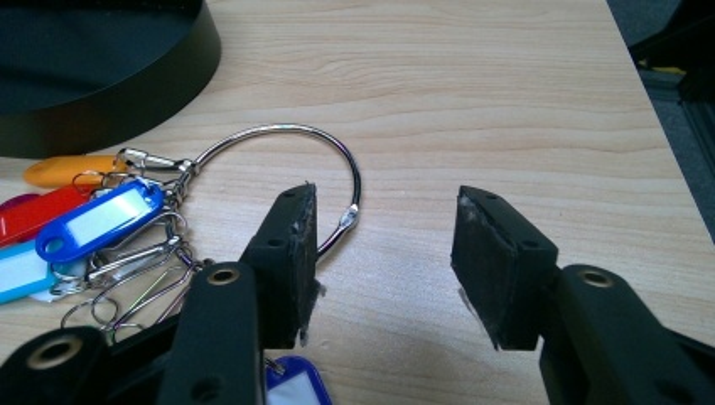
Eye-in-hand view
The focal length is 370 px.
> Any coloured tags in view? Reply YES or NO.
YES
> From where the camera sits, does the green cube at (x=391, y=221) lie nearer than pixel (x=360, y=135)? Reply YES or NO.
I don't see the green cube anywhere in the frame.
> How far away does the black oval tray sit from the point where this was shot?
220 mm, roughly.
